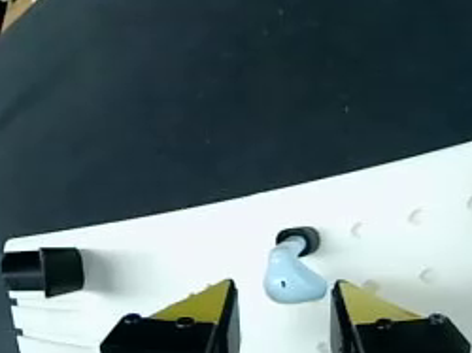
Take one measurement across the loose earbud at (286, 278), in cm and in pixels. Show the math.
True size ≈ 1.4 cm
Endpoints: (264, 292), (308, 266)
Size in the image = √((308 - 264)² + (292 - 266)²) = 51 px
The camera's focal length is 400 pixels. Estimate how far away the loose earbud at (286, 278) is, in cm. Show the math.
Depth = focal length × true size / size in the image = 400 × 1.4 / 51 = 11.0 cm
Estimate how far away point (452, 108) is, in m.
0.13
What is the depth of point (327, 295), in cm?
12.9
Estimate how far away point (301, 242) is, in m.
0.12
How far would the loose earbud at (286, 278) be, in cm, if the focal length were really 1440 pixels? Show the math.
Depth = focal length × true size / size in the image = 1440 × 1.4 / 51 = 39.5 cm
